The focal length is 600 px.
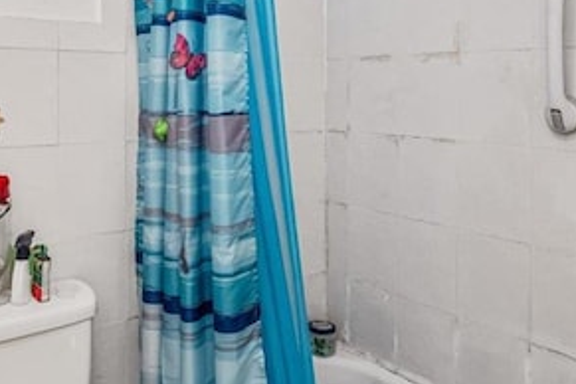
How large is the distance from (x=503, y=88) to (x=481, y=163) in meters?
0.20

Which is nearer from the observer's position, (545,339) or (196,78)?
(196,78)

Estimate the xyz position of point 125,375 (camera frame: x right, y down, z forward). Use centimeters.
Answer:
(-46, 50, 167)

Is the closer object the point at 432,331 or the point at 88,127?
the point at 88,127

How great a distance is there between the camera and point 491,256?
66.2 inches

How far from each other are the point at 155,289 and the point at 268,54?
650mm

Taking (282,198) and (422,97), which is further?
(422,97)

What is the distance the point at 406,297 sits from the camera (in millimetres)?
1900

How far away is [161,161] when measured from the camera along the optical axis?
148 centimetres

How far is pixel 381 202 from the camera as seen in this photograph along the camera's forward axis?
6.34 ft

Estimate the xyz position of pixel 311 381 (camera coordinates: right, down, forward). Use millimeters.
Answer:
(39, 415, 1439)

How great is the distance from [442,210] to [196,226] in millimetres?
730

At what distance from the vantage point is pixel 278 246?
1361 mm

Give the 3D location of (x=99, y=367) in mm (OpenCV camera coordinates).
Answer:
(-513, 466, 1615)

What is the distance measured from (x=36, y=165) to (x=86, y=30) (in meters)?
0.38

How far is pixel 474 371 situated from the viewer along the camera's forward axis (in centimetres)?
176

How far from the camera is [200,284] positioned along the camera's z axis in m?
1.43

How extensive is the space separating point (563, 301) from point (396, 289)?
48cm

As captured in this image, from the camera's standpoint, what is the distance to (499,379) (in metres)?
1.71

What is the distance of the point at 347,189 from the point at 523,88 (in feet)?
2.17

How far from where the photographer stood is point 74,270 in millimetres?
1532
